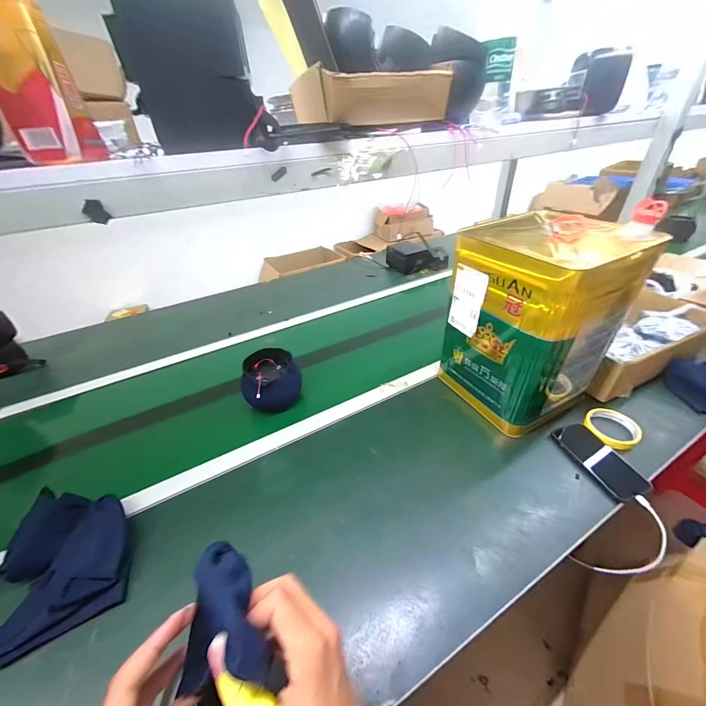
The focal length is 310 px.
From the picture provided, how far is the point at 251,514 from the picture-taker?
52.6 cm

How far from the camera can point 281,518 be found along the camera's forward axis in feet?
1.723

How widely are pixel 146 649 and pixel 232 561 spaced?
7.2 centimetres

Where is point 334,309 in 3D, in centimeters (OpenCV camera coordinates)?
(-7.3, -17.2, 123.7)

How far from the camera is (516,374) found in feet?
1.807

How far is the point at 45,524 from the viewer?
0.502 metres

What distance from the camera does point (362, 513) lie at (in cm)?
54.6

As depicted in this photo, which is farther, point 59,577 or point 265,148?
point 59,577

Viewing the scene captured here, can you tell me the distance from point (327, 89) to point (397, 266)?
3.504 feet

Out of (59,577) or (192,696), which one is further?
(59,577)

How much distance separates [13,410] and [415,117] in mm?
1178

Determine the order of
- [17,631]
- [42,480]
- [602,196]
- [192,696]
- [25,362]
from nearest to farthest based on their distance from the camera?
[192,696] < [17,631] < [42,480] < [25,362] < [602,196]

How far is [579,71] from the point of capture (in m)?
0.691

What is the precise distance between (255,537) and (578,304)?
604 millimetres

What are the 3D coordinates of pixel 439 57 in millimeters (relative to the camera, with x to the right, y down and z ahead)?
(141, -480, 506)

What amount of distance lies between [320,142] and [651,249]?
52.4cm

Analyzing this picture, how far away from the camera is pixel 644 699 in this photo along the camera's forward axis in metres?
0.582

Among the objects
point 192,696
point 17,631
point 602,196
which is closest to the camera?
point 192,696

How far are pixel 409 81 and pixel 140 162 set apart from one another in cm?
39.1

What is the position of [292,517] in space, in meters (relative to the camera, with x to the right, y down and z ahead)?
(-0.102, 0.279, 0.529)

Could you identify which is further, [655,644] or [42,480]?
[42,480]

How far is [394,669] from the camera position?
1.214 feet

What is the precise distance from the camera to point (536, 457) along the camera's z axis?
0.587 m
